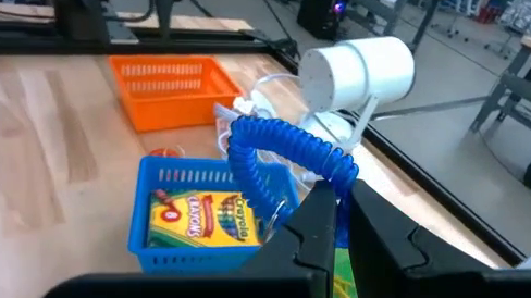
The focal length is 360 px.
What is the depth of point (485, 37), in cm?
491.0
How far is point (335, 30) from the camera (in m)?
3.58
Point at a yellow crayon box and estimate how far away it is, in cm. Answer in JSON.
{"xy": [200, 219], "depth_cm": 33.5}
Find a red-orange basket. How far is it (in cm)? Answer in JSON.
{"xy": [171, 86], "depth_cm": 54.3}
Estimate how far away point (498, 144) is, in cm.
299.8
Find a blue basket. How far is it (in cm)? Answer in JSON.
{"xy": [171, 174], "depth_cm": 35.8}
